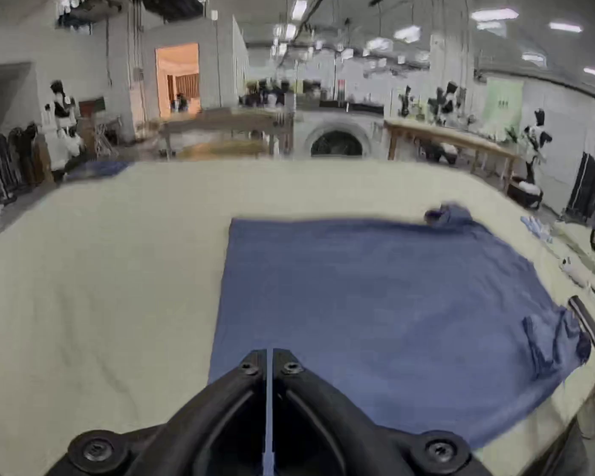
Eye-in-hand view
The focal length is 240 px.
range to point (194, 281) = 0.321 m
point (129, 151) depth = 3.739 m
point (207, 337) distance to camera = 0.247 m
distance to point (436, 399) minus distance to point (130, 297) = -0.077 m
